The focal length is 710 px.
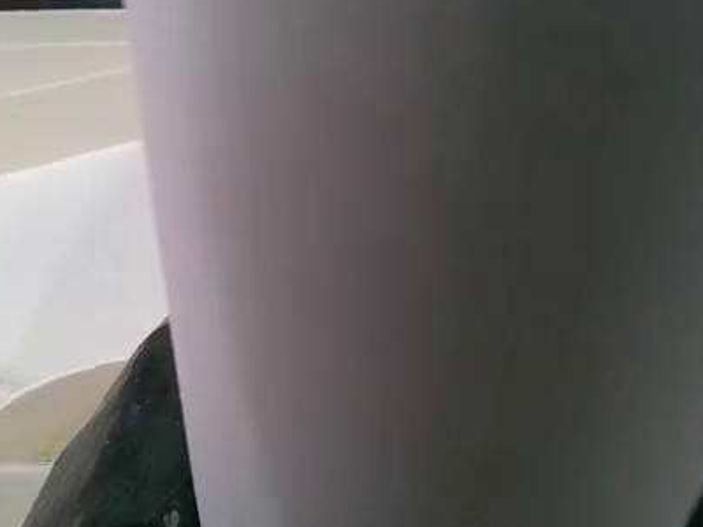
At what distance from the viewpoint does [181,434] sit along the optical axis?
6.3 cm

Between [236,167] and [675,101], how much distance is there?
0.029 m

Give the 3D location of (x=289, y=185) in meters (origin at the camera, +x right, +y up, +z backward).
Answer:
(-0.004, 0.005, -0.049)

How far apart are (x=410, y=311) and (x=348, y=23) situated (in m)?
0.020

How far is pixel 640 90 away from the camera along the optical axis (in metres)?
0.044

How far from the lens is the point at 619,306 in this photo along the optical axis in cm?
5.1

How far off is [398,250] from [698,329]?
0.024m

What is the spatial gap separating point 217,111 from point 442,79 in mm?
17

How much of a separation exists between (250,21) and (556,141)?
2.1 cm

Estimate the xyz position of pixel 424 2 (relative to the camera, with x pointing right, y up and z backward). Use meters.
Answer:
(0.004, 0.016, -0.042)

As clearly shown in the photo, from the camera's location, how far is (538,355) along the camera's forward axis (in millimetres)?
52

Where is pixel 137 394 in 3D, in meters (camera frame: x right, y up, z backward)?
(-0.020, -0.012, -0.065)

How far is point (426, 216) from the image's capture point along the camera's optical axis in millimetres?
47

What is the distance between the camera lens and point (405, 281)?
50 millimetres

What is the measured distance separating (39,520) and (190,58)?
1.61 inches

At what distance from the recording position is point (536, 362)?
5.2cm

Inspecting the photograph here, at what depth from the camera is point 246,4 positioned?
4.5 cm

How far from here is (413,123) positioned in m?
0.045
